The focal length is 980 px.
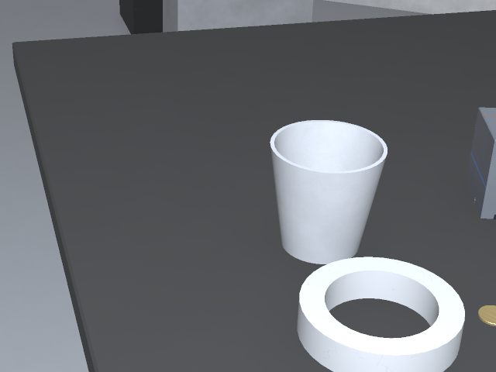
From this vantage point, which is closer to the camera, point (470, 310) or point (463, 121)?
point (470, 310)

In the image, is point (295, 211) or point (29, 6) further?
point (29, 6)

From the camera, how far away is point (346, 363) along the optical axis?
2.025ft

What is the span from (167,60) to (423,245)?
42.2cm

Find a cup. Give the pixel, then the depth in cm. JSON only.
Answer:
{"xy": [325, 198], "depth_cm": 69.5}

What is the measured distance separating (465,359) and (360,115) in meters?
0.374

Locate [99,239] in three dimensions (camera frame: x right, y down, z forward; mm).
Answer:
(-113, 41, 751)

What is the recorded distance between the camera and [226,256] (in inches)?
29.02

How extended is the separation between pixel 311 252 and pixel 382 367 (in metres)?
0.138

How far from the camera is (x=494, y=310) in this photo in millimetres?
688

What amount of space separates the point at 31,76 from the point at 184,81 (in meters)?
0.159

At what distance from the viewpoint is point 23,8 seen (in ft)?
13.088

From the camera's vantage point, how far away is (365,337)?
2.034 feet

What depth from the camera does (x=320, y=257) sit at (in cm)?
73.0

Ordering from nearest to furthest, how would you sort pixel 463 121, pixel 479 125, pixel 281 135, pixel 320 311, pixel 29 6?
pixel 320 311, pixel 281 135, pixel 479 125, pixel 463 121, pixel 29 6

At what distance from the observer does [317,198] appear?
696 mm

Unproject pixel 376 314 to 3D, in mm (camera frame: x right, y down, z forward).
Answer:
(89, 89, 682)

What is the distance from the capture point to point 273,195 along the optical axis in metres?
0.821
